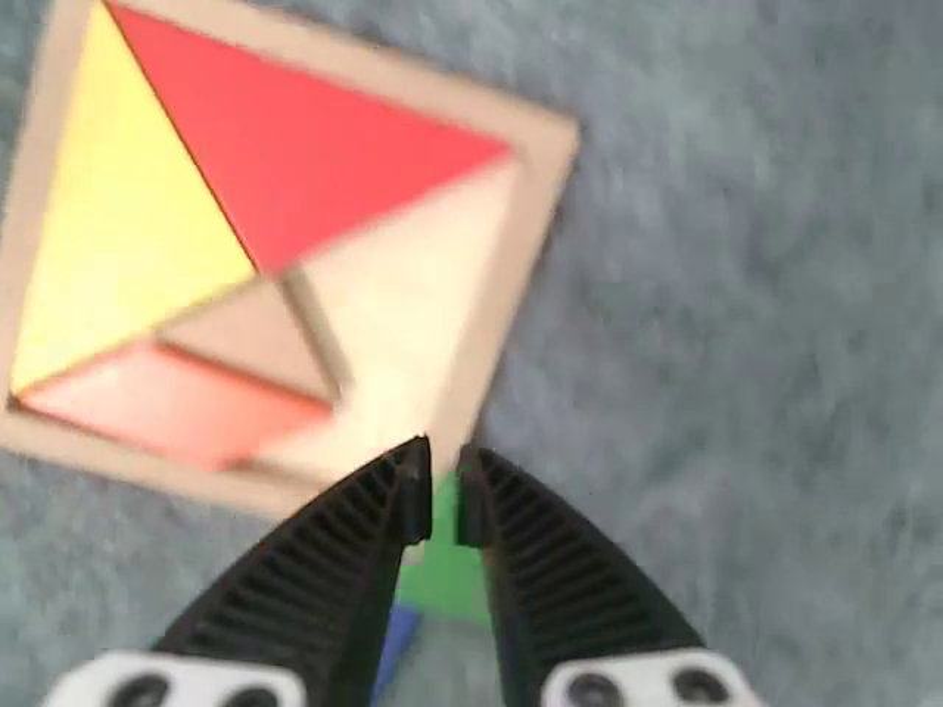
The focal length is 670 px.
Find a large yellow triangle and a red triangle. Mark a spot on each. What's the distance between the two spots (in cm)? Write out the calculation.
Large yellow triangle: pixel (139, 246), depth ≈ 16.5 cm
Red triangle: pixel (305, 158), depth ≈ 16.2 cm
Gap in the image plane ≈ 4.7 cm
Depth gap = 16.5 − 16.2 = 0.3 cm
Distance = √(gap in the image plane² + depth gap²) = √(4.7² + 0.3²) = 4.7 cm
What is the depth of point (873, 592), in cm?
20.8
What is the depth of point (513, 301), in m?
0.178
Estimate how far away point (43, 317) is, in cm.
17.1
